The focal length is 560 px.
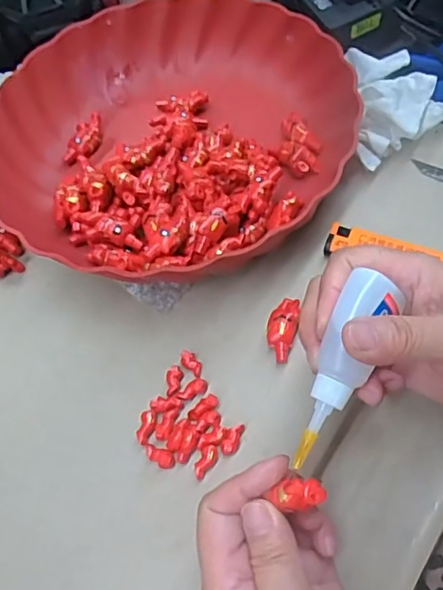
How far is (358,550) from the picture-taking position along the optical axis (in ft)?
0.888

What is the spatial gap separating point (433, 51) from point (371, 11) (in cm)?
5.6

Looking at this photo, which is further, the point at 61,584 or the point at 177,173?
the point at 177,173

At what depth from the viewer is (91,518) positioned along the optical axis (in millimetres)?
310

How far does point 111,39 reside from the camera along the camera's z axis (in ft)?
1.518

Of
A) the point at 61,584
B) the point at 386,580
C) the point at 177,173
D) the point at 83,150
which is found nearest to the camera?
the point at 386,580

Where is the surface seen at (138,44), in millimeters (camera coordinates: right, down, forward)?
(-60, -197, 468)

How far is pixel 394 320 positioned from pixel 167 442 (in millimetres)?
150

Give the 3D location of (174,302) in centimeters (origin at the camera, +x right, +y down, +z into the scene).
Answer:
(-2.7, 0.6, 36.9)

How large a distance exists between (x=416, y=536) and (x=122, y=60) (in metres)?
0.407

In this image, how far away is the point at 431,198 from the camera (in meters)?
0.375

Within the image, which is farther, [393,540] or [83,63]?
[83,63]

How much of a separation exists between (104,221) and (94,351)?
0.267 feet

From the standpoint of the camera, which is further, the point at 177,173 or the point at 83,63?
the point at 83,63

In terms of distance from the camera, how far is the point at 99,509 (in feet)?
1.022

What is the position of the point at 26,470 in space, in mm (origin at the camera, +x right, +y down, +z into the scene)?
(-106, 100, 333)

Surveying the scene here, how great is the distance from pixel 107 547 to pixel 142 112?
0.315 m

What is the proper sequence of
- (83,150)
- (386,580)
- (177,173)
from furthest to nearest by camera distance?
(83,150) → (177,173) → (386,580)

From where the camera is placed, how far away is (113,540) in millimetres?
300

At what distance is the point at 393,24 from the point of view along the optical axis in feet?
1.414

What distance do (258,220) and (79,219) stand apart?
112 millimetres

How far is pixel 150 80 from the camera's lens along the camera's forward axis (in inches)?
18.61

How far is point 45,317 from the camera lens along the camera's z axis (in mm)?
383
